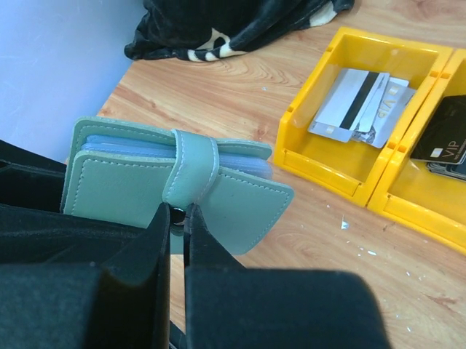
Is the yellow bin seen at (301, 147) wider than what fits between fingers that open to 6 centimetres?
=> yes
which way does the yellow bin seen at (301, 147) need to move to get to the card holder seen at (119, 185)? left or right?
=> left
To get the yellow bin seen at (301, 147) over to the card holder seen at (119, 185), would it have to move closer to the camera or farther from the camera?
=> closer
